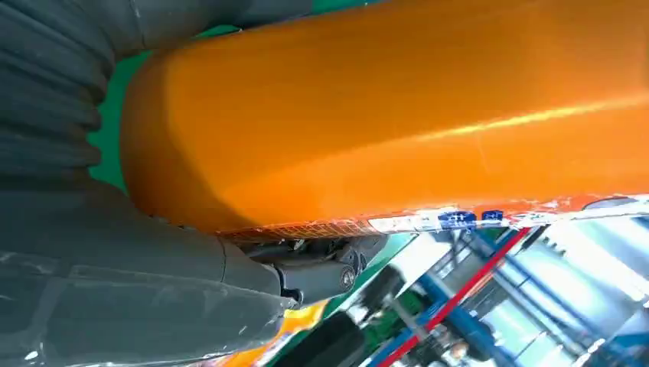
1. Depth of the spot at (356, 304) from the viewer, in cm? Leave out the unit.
94
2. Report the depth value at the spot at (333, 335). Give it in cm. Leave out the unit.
91
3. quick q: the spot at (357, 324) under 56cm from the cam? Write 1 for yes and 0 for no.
0
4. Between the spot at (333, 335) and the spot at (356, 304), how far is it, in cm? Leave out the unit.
10
